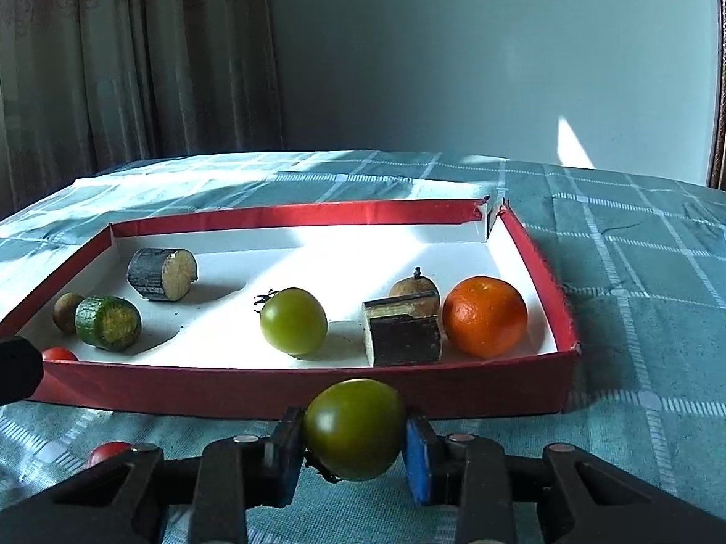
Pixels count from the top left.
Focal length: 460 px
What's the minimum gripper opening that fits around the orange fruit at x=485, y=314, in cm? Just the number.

4.3

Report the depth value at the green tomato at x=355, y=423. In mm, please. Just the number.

125

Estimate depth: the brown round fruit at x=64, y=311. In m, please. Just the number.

0.260

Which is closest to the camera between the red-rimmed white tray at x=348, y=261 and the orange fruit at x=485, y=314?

orange fruit

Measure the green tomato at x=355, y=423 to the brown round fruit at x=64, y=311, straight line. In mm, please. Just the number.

235

